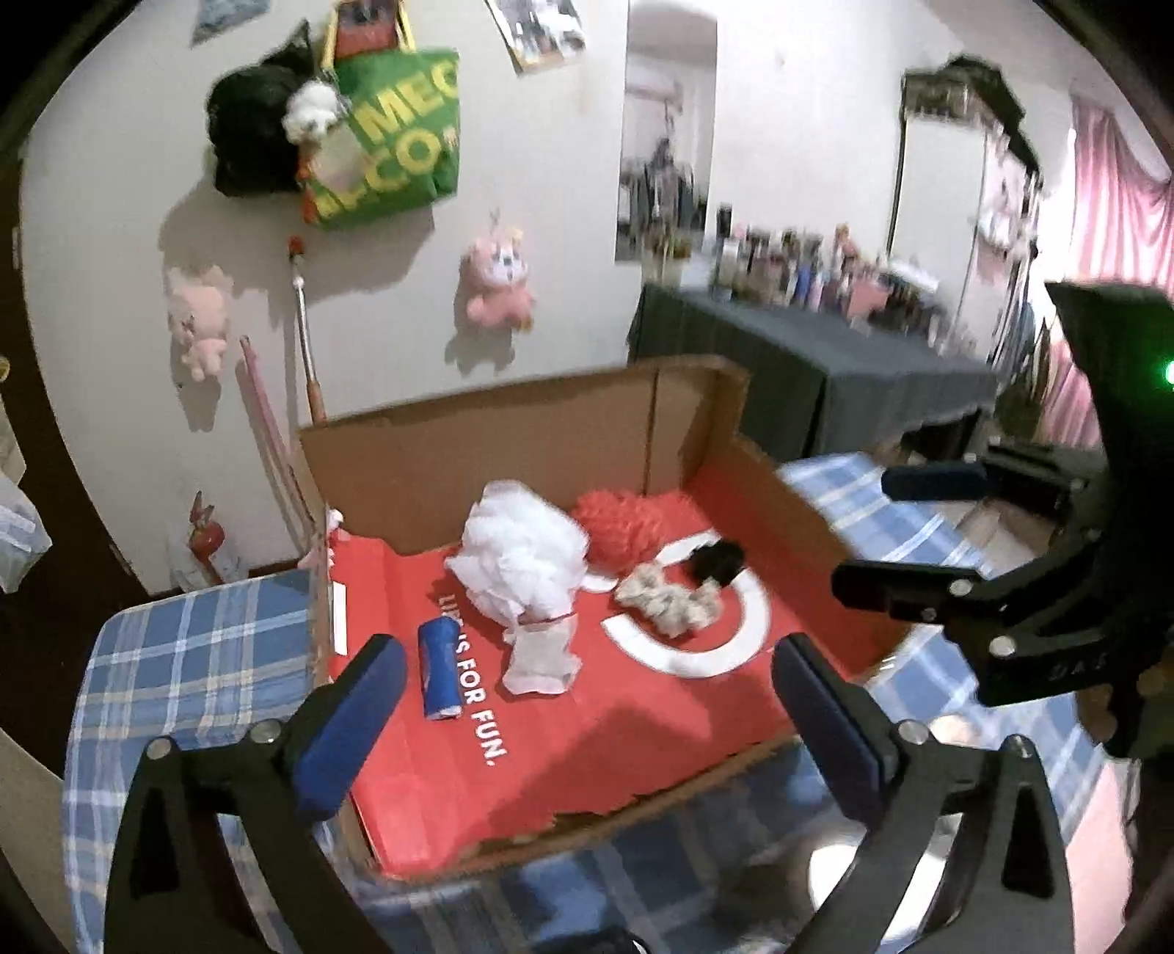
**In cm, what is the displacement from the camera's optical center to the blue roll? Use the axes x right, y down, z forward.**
(-9.9, 10.3, 27.4)

